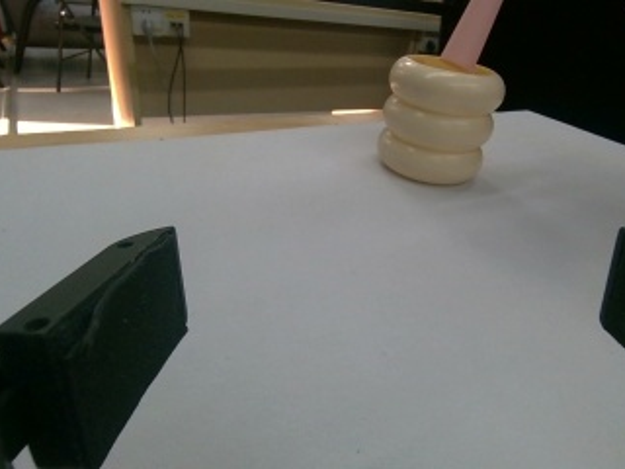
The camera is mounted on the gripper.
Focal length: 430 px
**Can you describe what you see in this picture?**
Two dark gripper fingers are spread apart over a pale tabletop, with a cream-coloured stack of rounded rings and a pink rod rising from it near the far side, and a wall outlet with cords in the background.

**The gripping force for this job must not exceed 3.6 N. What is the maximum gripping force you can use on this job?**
3.6 N

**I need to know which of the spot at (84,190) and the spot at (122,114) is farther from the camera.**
spot at (122,114)

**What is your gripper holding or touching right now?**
Nothing, it's open and empty

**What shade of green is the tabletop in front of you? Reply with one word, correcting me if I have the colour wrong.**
White

